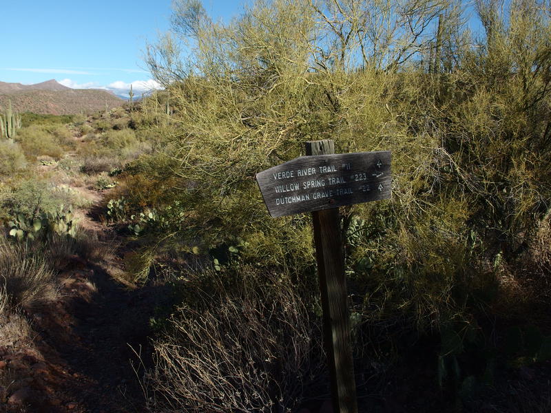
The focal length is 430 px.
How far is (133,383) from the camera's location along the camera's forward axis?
478 cm

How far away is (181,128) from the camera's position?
5531mm

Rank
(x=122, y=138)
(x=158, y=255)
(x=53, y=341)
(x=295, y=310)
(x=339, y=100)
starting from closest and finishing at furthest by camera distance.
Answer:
(x=295, y=310) < (x=339, y=100) < (x=53, y=341) < (x=158, y=255) < (x=122, y=138)

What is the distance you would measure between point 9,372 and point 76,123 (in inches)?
1554

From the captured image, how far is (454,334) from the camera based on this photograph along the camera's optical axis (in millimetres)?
3527

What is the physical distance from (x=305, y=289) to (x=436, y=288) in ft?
4.14

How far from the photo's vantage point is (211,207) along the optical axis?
4.96m

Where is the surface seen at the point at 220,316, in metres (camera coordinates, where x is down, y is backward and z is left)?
(1.00, -3.88, 0.49)

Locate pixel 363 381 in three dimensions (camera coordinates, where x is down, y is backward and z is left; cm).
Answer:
(164, -403, -82)

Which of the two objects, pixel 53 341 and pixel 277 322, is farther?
pixel 53 341

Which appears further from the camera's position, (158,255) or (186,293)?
(158,255)

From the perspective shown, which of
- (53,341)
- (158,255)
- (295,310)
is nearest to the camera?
(295,310)

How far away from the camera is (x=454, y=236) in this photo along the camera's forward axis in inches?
179

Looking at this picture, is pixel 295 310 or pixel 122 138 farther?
pixel 122 138

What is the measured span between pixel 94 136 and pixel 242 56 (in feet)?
97.8

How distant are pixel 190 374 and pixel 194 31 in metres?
5.33

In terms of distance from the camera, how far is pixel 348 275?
457 cm

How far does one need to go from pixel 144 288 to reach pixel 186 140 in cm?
343

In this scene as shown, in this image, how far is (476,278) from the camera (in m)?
4.23

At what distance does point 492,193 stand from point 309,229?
224cm

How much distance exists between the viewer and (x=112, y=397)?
4457 mm

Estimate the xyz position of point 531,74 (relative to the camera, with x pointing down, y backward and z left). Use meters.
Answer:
(-1.63, -5.32, -3.17)

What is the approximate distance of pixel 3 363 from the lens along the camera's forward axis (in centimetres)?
466
